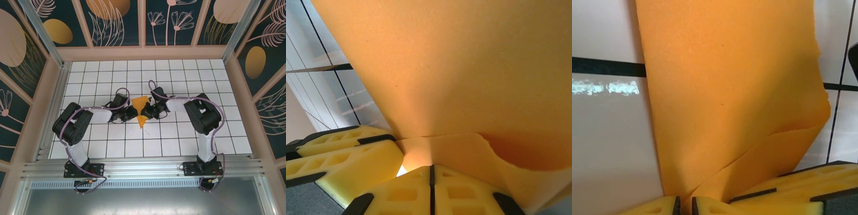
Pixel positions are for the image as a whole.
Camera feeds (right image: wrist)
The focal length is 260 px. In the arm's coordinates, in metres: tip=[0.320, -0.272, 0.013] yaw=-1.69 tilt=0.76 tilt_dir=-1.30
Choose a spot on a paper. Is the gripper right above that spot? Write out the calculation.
Paper: at (730, 72)
Where the gripper would land: (682, 205)
Gap right in the image: about 0.024 m
Gap up in the image: about 0.047 m
Image right, in the arm's axes = (cos(yaw), sin(yaw)) = (cos(-1.69), sin(-1.69)) = (-0.119, -0.993)
Image up, in the arm's axes = (-sin(yaw), cos(yaw)) = (0.993, -0.119)
Move = gap right * image right + gap up * image up = 0.024 * (-0.119, -0.993) + 0.047 * (0.993, -0.119) = (0.044, -0.029) m
Goal = tip + move = (0.320, -0.272) + (0.044, -0.029) = (0.364, -0.301) m
Length of the move = sqrt(0.044^2 + (-0.029)^2) = 0.053 m
Lined up (within 0.02 m)? 0.053 >= 0.02, so no
